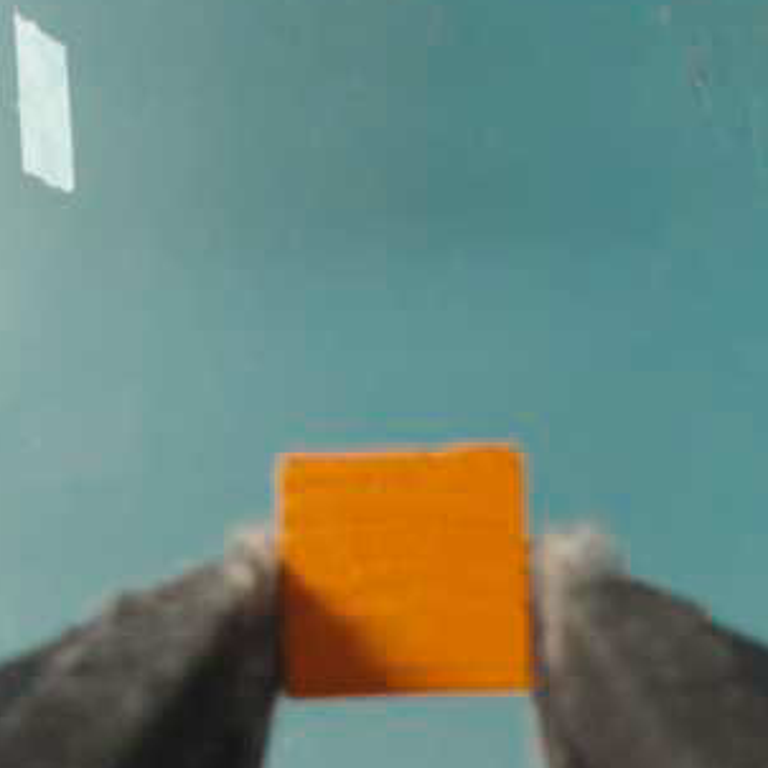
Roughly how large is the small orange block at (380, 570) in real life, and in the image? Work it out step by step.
Actual size ≈ 2.3 cm
Edge pixels: (282, 575), (524, 565)
Size in pixels = √((524 - 282)² + (575 - 565)²) = 242 px
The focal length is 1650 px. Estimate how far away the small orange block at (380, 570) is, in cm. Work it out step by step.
Depth = focal length · actual size / size in pixels = 1650 · 2.3 / 242 = 15.7 cm
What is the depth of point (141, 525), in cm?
36.6
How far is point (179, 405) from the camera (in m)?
0.369
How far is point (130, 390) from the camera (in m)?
0.370
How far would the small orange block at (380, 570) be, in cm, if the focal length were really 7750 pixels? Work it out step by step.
Depth = focal length · actual size / size in pixels = 7750 · 2.3 / 242 = 73.7 cm
